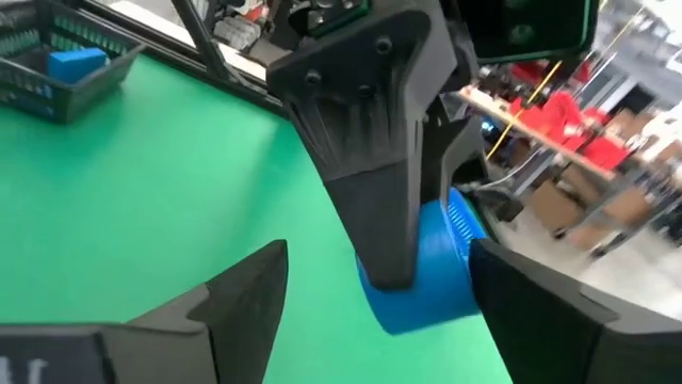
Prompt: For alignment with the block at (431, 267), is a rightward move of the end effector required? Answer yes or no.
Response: Yes

